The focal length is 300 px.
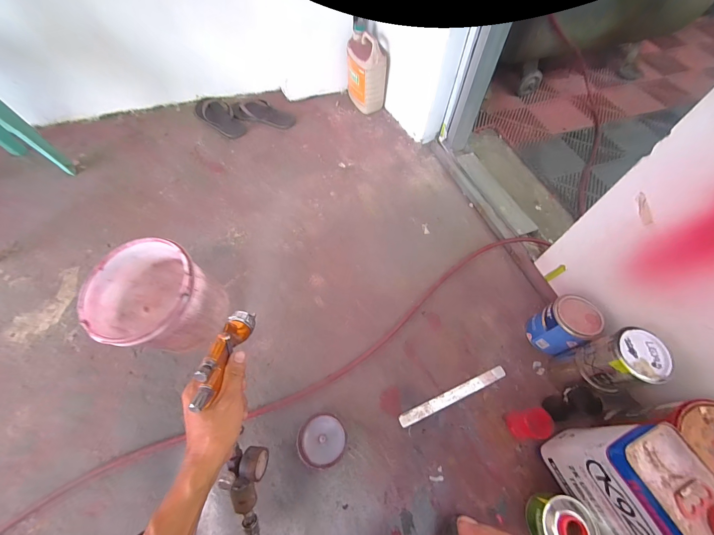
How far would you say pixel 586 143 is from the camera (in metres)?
1.21

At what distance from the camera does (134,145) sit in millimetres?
1142

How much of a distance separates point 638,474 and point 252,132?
1.39 metres

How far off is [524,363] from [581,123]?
1.14 m

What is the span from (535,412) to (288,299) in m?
0.63

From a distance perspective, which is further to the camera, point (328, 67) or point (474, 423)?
point (328, 67)

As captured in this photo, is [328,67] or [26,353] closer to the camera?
[26,353]

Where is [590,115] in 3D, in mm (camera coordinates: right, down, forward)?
(1023, -666, 1314)

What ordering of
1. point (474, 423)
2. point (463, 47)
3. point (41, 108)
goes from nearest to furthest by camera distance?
point (474, 423) → point (463, 47) → point (41, 108)

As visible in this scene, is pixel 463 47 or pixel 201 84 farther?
pixel 201 84

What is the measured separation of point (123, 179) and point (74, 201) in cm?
15.5

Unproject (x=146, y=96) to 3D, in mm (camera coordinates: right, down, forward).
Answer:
(-861, -698, 1229)

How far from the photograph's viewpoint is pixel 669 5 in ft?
4.15

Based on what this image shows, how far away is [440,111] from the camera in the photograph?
1.08 metres

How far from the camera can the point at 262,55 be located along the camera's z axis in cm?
125.7

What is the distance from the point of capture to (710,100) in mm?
461

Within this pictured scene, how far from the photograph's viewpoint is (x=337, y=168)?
1093 mm

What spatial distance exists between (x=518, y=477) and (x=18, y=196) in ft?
5.25

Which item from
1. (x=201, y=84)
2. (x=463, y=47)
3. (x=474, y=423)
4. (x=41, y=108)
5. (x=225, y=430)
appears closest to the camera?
(x=225, y=430)

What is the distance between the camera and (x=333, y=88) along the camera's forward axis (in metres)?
1.30

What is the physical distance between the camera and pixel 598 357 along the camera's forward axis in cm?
59.7

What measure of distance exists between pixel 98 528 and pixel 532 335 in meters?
1.03

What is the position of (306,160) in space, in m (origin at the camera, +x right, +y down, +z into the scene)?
(-0.184, -0.392, 1.104)
